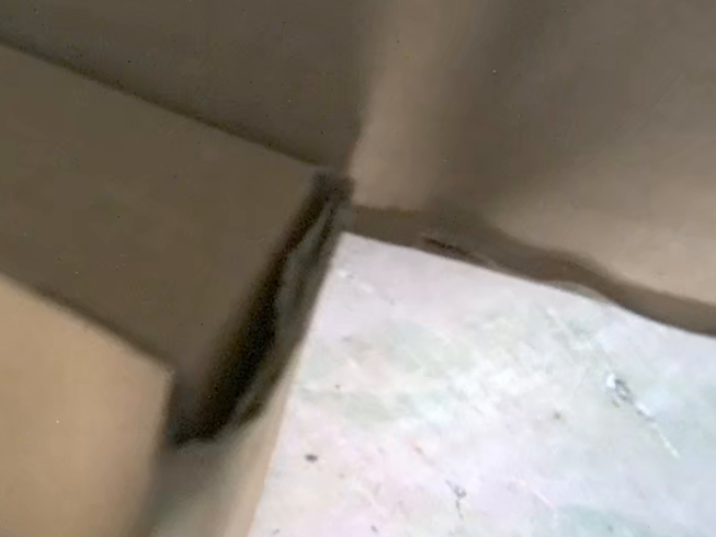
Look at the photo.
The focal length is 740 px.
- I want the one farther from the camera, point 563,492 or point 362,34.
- point 563,492
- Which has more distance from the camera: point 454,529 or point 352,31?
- point 454,529
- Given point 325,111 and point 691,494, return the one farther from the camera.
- point 691,494
